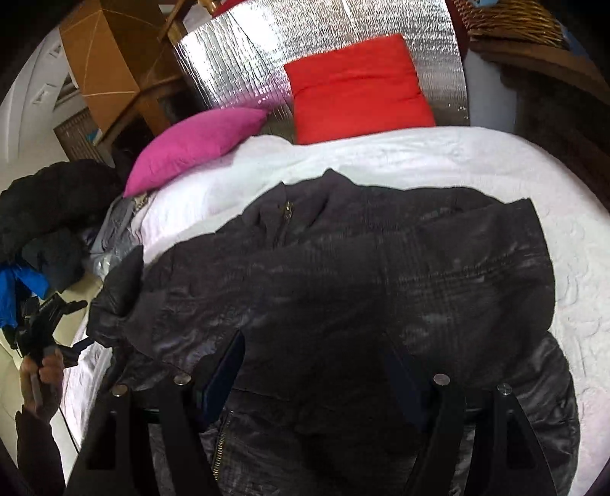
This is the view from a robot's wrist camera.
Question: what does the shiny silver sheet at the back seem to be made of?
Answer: it looks like some kind of reflective foil.

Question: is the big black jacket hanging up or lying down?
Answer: lying down

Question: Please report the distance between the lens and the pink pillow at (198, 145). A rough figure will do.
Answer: roughly 45 cm

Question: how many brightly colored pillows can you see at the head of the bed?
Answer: there are two of them.

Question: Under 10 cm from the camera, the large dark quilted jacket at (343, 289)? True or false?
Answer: false

